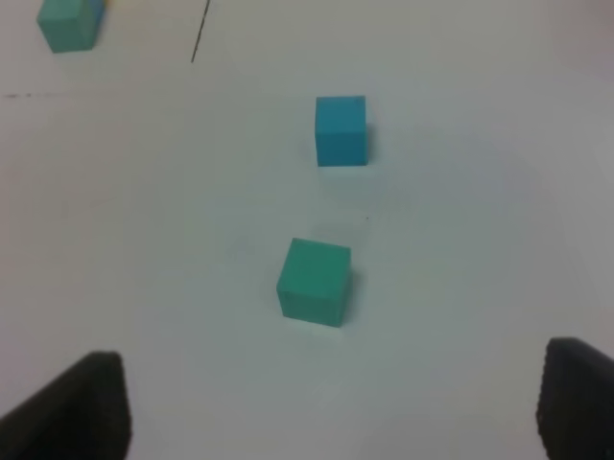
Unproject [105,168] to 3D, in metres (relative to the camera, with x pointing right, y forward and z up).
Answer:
(-0.171, 0.493, 0.053)

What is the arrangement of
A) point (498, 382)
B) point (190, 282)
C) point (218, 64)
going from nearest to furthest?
point (498, 382)
point (190, 282)
point (218, 64)

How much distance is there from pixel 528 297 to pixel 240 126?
0.913ft

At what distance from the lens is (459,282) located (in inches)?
16.13

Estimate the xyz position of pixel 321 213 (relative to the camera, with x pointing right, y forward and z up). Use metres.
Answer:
(0.010, 0.454, 0.014)

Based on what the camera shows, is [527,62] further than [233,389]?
Yes

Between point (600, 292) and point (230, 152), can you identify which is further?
point (230, 152)

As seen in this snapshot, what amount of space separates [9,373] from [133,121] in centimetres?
24.3

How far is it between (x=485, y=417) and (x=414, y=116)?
26.9 cm

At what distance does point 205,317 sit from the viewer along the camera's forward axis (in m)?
0.401

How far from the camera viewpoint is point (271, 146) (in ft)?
1.645

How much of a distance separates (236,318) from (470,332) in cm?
15.6

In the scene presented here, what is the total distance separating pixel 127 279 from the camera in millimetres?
423

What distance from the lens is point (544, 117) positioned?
1.670 ft

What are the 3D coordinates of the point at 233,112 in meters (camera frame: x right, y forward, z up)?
(-0.068, 0.530, 0.107)

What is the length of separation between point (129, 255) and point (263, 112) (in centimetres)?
18.1

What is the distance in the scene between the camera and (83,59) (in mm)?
585

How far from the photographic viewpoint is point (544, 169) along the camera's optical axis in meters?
0.472

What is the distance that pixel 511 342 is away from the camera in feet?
1.249

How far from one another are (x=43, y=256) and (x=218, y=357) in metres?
0.162

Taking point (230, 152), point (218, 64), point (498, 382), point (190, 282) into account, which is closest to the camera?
point (498, 382)

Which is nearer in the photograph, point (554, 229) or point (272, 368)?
point (272, 368)

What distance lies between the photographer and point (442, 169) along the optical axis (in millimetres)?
477
